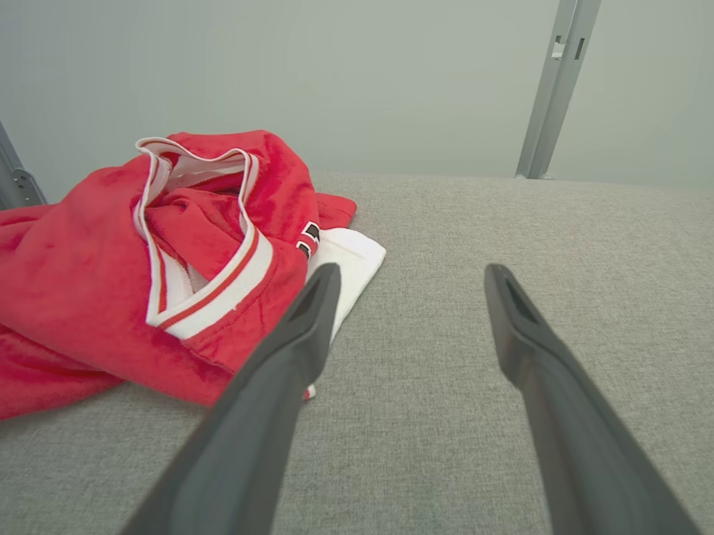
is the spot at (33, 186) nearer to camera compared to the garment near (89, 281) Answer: no
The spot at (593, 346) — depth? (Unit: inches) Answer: Depth: 8.3in.
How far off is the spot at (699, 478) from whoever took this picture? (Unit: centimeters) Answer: Looks like 15.5cm.
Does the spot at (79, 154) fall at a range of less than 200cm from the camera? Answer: yes
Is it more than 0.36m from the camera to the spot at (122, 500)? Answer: no
